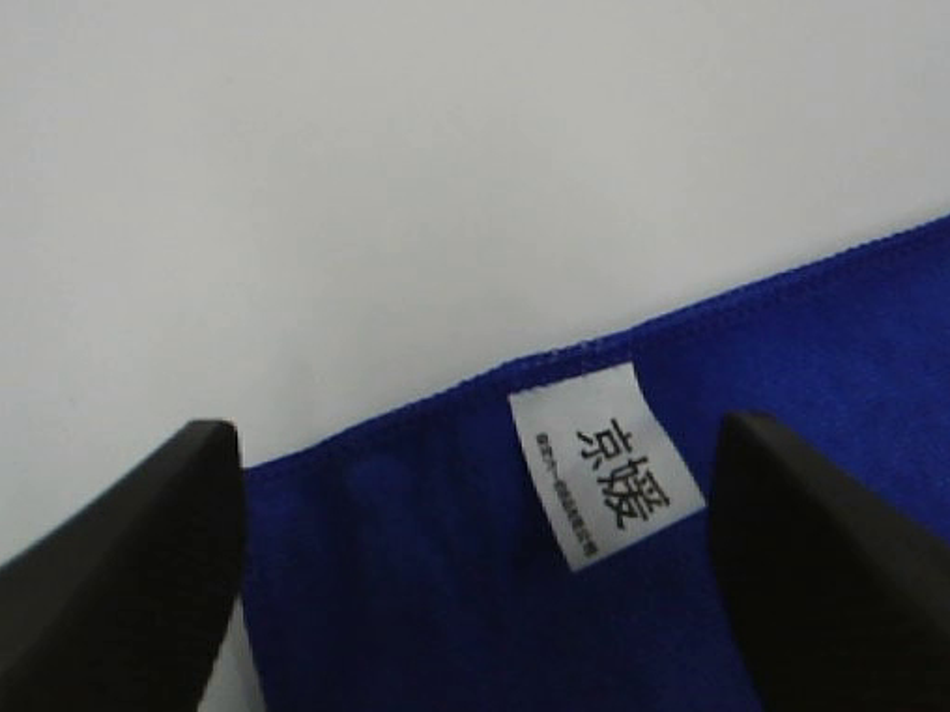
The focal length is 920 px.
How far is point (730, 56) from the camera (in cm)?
23.1
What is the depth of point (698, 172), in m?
0.21
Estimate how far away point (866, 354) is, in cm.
18.4
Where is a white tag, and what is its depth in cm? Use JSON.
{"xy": [595, 464], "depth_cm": 17.5}
